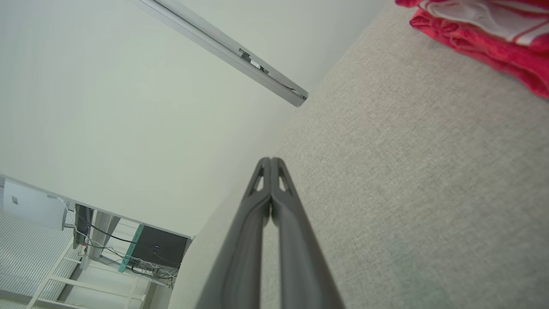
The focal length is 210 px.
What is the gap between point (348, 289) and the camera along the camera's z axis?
6.29 inches

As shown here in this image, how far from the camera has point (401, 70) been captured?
0.698 ft

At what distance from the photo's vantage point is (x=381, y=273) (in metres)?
0.145

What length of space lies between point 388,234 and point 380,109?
0.403 feet

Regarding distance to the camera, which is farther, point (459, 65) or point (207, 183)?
point (207, 183)

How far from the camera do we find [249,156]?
0.852m

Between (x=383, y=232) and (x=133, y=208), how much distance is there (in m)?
1.207

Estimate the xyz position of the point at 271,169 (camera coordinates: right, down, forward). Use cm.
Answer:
(-0.1, 0.8, 8.9)

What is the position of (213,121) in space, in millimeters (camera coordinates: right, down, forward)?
(-214, -108, 756)

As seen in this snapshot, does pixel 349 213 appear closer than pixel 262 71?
Yes

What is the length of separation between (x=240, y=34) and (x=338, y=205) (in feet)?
1.855

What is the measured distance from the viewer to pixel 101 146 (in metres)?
0.808

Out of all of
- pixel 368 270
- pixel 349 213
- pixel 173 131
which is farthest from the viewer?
pixel 173 131

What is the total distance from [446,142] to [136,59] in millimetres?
768

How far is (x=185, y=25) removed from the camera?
0.576 meters

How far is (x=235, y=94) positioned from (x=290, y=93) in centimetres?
18.2

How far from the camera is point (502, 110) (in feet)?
0.411

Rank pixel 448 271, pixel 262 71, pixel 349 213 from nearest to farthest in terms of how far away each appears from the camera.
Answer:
pixel 448 271 < pixel 349 213 < pixel 262 71

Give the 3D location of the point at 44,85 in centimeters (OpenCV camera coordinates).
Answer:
(-75.0, -21.7, 64.9)

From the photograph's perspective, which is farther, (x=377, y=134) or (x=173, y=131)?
(x=173, y=131)

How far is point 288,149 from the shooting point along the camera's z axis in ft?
1.149

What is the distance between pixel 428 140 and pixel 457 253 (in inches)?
3.14

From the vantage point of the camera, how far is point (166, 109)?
28.51 inches
